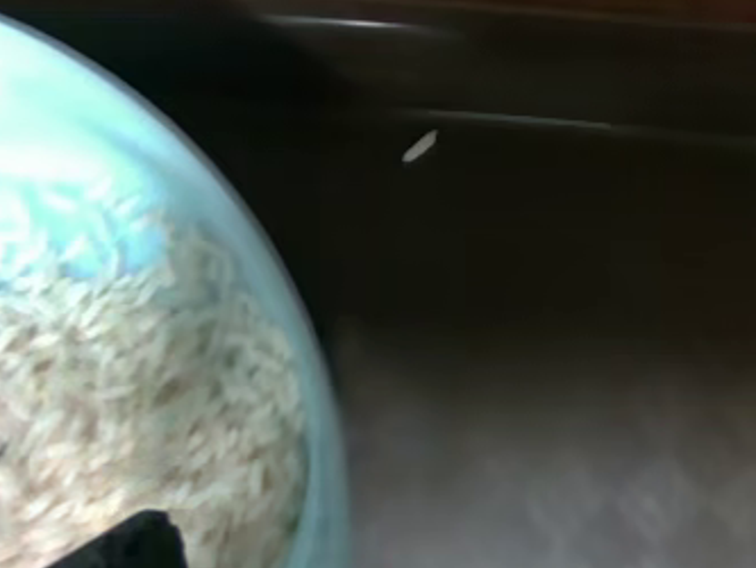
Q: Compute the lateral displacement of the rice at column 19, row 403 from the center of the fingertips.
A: Left: 71 mm
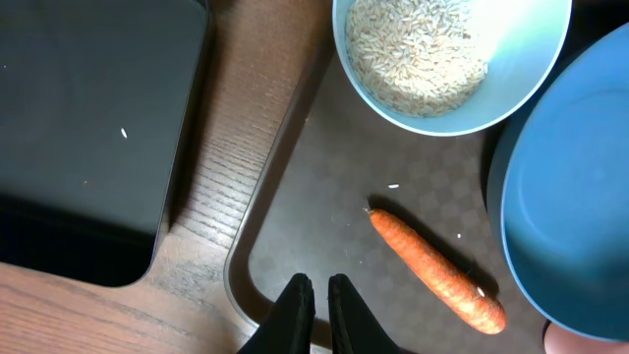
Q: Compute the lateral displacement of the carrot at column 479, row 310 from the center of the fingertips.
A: Right: 112 mm
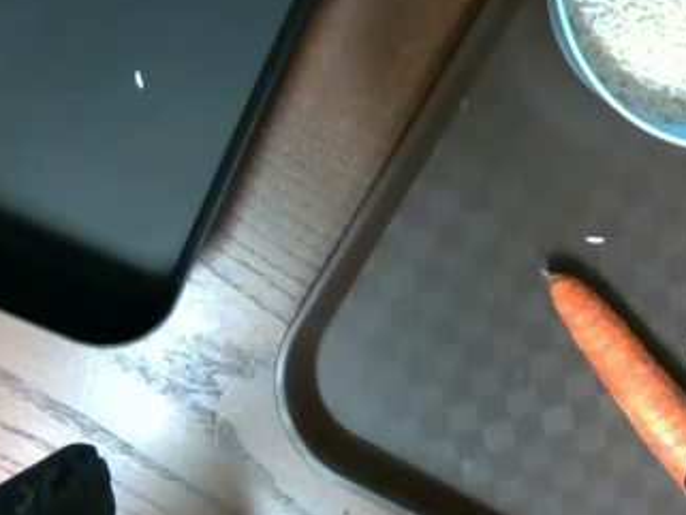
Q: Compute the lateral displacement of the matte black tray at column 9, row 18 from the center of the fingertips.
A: Left: 139 mm
